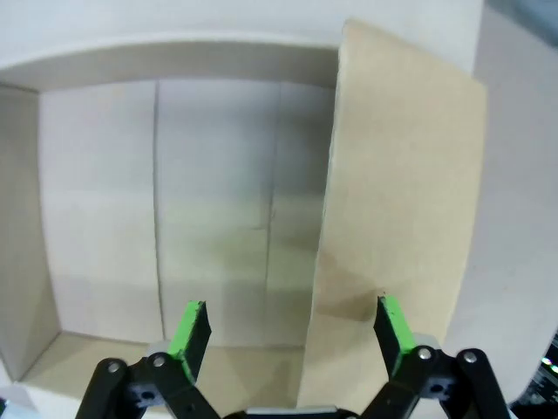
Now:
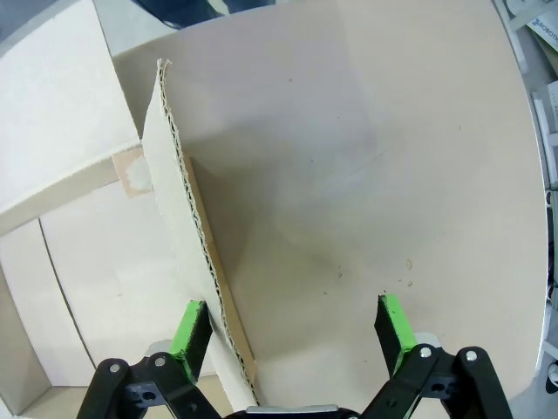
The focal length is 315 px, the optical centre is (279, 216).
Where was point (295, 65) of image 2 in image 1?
[505, 74]
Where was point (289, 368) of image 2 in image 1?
hidden
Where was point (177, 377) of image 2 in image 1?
on the gripper
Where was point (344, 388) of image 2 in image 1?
hidden
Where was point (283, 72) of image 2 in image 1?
[498, 75]
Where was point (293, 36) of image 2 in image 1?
[508, 49]
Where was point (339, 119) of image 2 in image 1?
[519, 135]
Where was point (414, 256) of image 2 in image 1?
[520, 264]
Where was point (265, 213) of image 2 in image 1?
hidden
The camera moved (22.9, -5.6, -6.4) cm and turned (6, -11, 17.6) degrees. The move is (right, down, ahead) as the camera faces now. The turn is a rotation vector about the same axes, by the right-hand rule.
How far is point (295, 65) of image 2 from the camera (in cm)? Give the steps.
Same point in image 1: (505, 74)
Lens distortion: too large to triangulate
Depth by eye: about 29.7 cm
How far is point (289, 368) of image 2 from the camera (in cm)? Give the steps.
Same point in image 1: hidden, so can't triangulate
Depth by eye: about 33.1 cm
